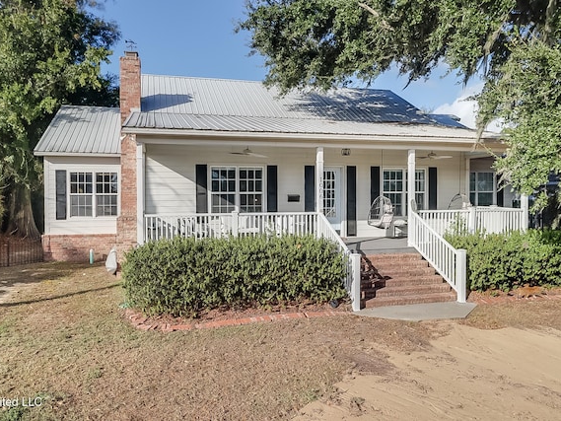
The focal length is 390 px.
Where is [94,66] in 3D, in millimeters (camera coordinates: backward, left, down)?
(-16175, 7806, -6026)

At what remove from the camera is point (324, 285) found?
7.30m

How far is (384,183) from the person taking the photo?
1218 cm

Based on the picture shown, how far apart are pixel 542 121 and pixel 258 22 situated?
8400 mm

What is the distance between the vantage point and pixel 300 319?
21.4 ft

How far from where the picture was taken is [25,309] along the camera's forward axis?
23.5 ft

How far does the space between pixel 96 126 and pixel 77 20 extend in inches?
345

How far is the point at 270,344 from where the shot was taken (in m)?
5.42

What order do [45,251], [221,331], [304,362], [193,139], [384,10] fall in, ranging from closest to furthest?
[304,362], [221,331], [193,139], [384,10], [45,251]

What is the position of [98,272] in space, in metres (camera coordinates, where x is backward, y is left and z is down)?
(-10.64, 5.02, 1.71)

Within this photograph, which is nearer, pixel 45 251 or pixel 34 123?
pixel 45 251

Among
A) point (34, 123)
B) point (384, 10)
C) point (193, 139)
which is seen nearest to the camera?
point (193, 139)

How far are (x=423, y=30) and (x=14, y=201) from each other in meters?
17.4

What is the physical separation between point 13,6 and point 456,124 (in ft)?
62.2

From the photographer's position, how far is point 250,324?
625 cm

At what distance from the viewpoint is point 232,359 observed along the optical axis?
193 inches

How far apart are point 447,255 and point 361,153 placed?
473 cm

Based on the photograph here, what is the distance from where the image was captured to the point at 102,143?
42.0 feet

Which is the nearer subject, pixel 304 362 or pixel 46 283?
pixel 304 362

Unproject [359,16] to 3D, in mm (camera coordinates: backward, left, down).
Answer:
(-10673, -2139, -5277)

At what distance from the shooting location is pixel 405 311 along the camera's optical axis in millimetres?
7127

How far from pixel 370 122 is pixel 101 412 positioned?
1083 cm

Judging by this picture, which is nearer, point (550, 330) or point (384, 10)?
point (550, 330)
